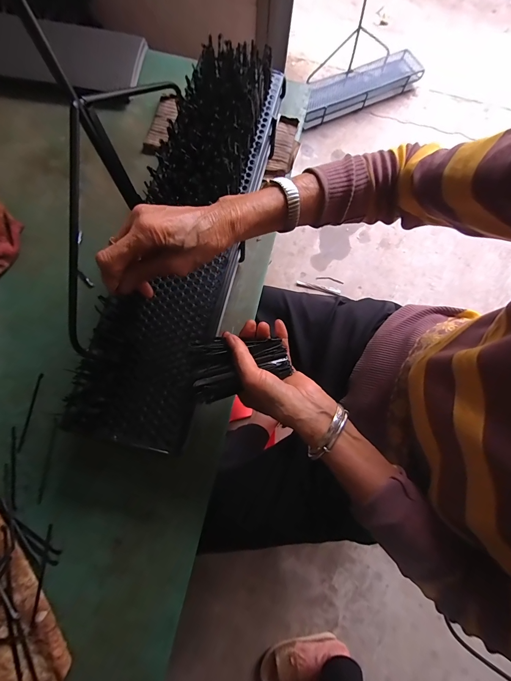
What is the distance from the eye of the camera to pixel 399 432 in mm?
357

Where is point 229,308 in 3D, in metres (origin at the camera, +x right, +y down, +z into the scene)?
(-0.042, -0.053, 0.492)

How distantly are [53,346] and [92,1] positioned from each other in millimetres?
1497

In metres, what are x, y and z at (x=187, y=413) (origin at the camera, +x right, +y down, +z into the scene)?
(-0.083, 0.089, 0.363)

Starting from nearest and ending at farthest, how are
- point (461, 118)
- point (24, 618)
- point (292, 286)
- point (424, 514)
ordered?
point (424, 514) < point (24, 618) < point (292, 286) < point (461, 118)

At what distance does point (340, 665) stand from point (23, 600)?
777mm

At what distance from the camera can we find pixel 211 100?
16.58 inches

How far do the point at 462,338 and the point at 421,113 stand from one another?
177.3 cm

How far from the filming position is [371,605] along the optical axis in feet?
2.967

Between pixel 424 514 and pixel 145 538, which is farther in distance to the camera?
pixel 145 538

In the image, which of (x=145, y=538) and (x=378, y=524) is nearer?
(x=378, y=524)

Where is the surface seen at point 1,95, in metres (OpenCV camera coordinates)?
(-0.477, -0.459, 0.561)

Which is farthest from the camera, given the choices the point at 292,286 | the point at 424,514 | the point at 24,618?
the point at 292,286

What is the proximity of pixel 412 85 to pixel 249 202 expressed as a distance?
1758mm

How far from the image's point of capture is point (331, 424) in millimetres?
301

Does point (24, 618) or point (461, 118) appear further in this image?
point (461, 118)

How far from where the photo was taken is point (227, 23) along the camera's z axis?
3.772ft

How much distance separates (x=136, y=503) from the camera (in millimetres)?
412

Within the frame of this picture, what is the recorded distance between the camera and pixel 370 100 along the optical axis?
138.8cm

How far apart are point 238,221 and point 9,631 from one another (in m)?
0.549

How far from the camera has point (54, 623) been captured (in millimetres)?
369

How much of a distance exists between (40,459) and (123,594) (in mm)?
212

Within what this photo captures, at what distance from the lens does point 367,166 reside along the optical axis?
0.327 m
